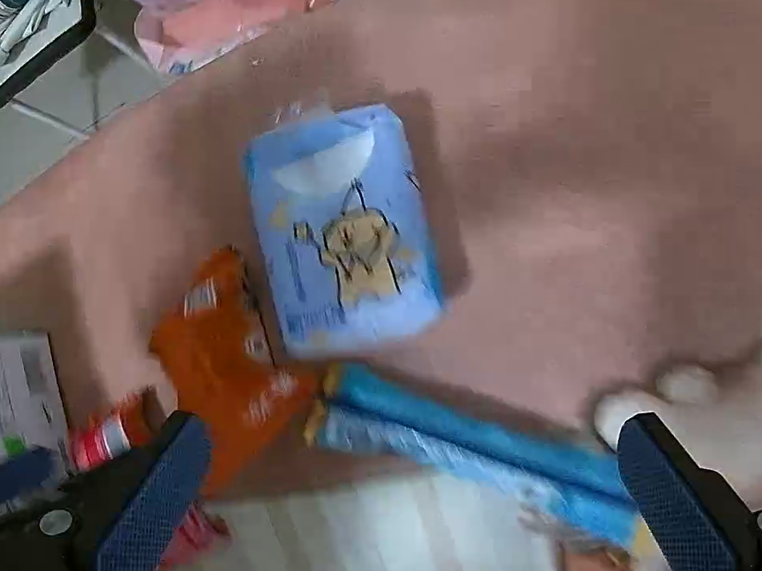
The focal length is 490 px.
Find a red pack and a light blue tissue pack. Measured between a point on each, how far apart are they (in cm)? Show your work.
Red pack: at (112, 437), depth ≈ 24.0 cm
Light blue tissue pack: at (349, 229), depth ≈ 20.2 cm
Gap across the image ≈ 18.9 cm
Depth gap = 24.0 - 20.2 = 3.8 cm
Straight-line distance = sqrt(gap across the image^2 + depth gap^2) = sqrt(18.9^2 + 3.8^2) = 19.3 cm
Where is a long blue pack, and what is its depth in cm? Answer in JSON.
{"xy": [481, 443], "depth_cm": 21.4}
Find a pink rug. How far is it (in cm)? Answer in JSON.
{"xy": [656, 69], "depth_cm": 20.3}
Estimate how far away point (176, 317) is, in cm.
22.2
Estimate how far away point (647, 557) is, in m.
0.20
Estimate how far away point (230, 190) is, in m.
0.25
